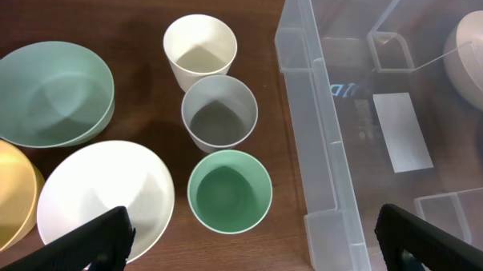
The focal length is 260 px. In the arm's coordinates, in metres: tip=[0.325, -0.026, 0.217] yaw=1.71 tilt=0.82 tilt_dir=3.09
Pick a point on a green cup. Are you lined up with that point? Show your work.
Green cup: at (230, 185)
Spot straight below the gripper: (218, 219)
Error right in the picture: about 0.013 m
Error up in the picture: about 0.040 m
Picture right, in the arm's axes = (cos(yaw), sin(yaw)) = (cos(1.71), sin(1.71)) = (-0.139, 0.990)
Picture up, in the arm's axes = (-sin(yaw), cos(yaw)) = (-0.990, -0.139)
Move = error right * picture right + error up * picture up = 0.013 * (-0.139, 0.990) + 0.040 * (-0.990, -0.139) = (-0.041, 0.007) m
New position = tip + move = (0.325, -0.026) + (-0.041, 0.007) = (0.284, -0.019) m
Distance to move = sqrt((-0.041)^2 + 0.007^2) = 0.042 m
Lined up (within 0.02 m)? 0.042 >= 0.02, so no
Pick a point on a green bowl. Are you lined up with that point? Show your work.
Green bowl: at (56, 75)
Spot straight below the gripper: (218, 219)
Error right in the picture: about -0.204 m
Error up in the picture: about 0.162 m
Picture right, in the arm's axes = (cos(yaw), sin(yaw)) = (cos(1.71), sin(1.71)) = (-0.139, 0.990)
Picture up, in the arm's axes = (-sin(yaw), cos(yaw)) = (-0.990, -0.139)
Move = error right * picture right + error up * picture up = -0.204 * (-0.139, 0.990) + 0.162 * (-0.990, -0.139) = (-0.132, -0.224) m
New position = tip + move = (0.325, -0.026) + (-0.132, -0.224) = (0.193, -0.250) m
Distance to move = sqrt((-0.132)^2 + (-0.224)^2) = 0.260 m
Lined up (within 0.02 m)? 0.260 >= 0.02, so no
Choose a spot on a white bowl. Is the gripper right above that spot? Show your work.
White bowl: at (113, 175)
Spot straight below the gripper: (218, 219)
Error right in the picture: about -0.119 m
Error up in the picture: about 0.046 m
Picture right, in the arm's axes = (cos(yaw), sin(yaw)) = (cos(1.71), sin(1.71)) = (-0.139, 0.990)
Picture up, in the arm's axes = (-sin(yaw), cos(yaw)) = (-0.990, -0.139)
Move = error right * picture right + error up * picture up = -0.119 * (-0.139, 0.990) + 0.046 * (-0.990, -0.139) = (-0.029, -0.124) m
New position = tip + move = (0.325, -0.026) + (-0.029, -0.124) = (0.296, -0.150) m
Distance to move = sqrt((-0.029)^2 + (-0.124)^2) = 0.127 m
Lined up (within 0.02 m)? 0.127 >= 0.02, so no
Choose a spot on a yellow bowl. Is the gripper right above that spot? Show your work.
Yellow bowl: at (22, 181)
Spot straight below the gripper: (218, 219)
Error right in the picture: about -0.207 m
Error up in the picture: about 0.035 m
Picture right, in the arm's axes = (cos(yaw), sin(yaw)) = (cos(1.71), sin(1.71)) = (-0.139, 0.990)
Picture up, in the arm's axes = (-sin(yaw), cos(yaw)) = (-0.990, -0.139)
Move = error right * picture right + error up * picture up = -0.207 * (-0.139, 0.990) + 0.035 * (-0.990, -0.139) = (-0.006, -0.210) m
New position = tip + move = (0.325, -0.026) + (-0.006, -0.210) = (0.319, -0.236) m
Distance to move = sqrt((-0.006)^2 + (-0.210)^2) = 0.210 m
Lined up (within 0.02 m)? 0.210 >= 0.02, so no
